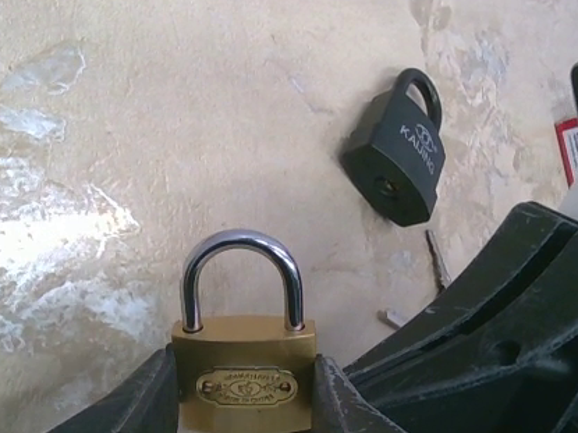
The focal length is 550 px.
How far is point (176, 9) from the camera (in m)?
0.219
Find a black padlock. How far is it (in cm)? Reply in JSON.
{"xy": [394, 153], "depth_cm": 26.0}
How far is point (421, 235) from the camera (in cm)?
31.7
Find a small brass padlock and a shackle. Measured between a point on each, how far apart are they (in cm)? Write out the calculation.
Small brass padlock: at (245, 366), depth ≈ 14.0 cm
Shackle: at (233, 238), depth ≈ 13.2 cm
Difference across the image ≈ 3.2 cm
Depth difference = 14.0 - 13.2 = 0.8 cm
Total distance = √(difference across the image² + depth difference²) = √(3.2² + 0.8²) = 3.3 cm
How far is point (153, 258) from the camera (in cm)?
20.5
